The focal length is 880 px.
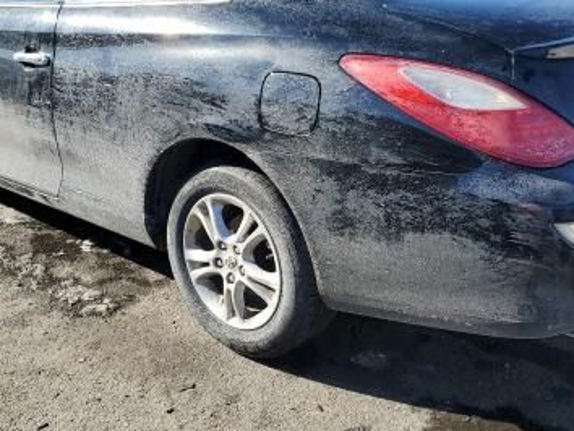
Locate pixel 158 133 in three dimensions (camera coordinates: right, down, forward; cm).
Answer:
(-46, -29, 313)

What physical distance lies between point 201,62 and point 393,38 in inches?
27.7

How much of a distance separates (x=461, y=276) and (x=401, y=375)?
0.70 meters

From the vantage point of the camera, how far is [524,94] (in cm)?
240

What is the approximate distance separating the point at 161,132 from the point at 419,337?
4.01 ft

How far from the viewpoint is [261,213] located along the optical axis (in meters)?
2.88

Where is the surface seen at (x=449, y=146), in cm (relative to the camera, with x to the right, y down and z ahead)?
(45, -19, 241)

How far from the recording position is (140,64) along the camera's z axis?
317 cm

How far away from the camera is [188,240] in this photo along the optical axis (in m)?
3.26

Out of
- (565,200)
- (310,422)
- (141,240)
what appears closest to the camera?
(565,200)

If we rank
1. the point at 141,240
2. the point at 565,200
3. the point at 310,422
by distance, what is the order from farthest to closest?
the point at 141,240 → the point at 310,422 → the point at 565,200

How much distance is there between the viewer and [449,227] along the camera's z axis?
245cm

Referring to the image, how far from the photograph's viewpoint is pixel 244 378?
10.1ft

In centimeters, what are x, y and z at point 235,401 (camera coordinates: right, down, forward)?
(-17, 62, 293)

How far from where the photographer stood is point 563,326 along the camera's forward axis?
247 cm

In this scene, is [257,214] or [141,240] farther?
[141,240]

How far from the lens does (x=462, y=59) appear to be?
2.47 m

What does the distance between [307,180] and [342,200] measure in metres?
0.13

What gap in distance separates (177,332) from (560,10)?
5.87 feet

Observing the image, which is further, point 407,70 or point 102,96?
point 102,96

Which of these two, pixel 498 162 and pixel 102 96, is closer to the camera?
pixel 498 162

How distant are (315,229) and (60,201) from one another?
1.46 m

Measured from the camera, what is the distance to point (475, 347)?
3223 mm
